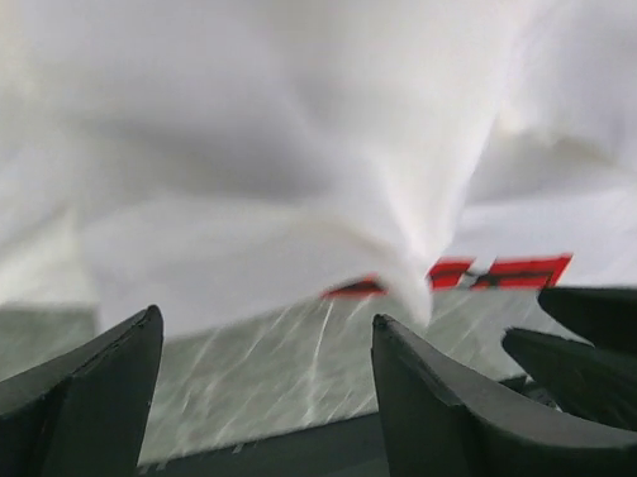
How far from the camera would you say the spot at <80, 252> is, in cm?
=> 19.4 cm
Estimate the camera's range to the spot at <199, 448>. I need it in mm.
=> 310 mm
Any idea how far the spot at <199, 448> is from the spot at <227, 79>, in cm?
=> 23.6 cm
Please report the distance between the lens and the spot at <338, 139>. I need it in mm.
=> 222 mm
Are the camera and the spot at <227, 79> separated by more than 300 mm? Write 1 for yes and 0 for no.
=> 0
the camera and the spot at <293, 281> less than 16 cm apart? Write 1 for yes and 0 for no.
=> 0
